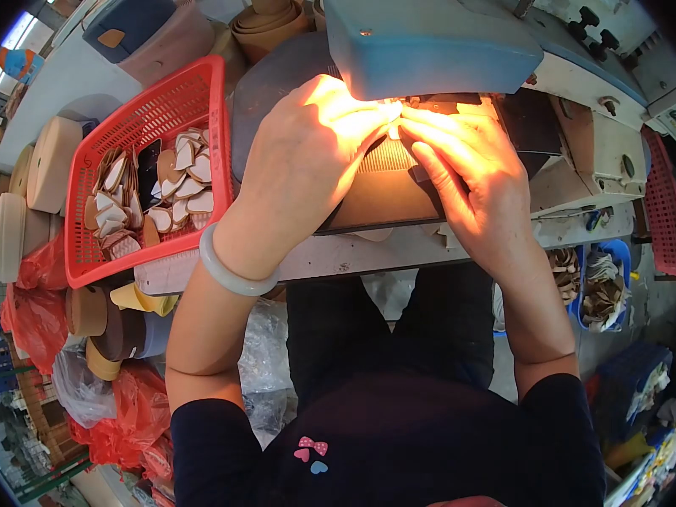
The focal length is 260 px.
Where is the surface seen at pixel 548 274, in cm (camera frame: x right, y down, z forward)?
(19.5, 1.7, 18.2)

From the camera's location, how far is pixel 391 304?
43.31 inches

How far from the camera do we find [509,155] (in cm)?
15.0

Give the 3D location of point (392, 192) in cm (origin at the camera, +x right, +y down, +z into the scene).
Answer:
(4.2, -4.7, 19.4)

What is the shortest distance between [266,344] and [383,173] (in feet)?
2.335

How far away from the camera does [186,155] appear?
0.353 metres

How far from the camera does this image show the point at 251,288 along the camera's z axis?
0.177 metres

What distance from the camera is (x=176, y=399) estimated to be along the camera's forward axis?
19.6 cm

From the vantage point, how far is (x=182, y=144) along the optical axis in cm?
37.8

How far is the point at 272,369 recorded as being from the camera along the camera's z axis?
2.558 ft

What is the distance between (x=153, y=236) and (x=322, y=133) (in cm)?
41.7

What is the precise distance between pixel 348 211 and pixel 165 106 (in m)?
0.425

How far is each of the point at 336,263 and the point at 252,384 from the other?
0.649 m

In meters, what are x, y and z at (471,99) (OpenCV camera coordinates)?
(0.127, -0.150, 0.195)

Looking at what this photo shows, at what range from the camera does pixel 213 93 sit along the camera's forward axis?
0.894 ft

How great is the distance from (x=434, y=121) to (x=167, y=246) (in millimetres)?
307

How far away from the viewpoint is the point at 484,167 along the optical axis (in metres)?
0.143
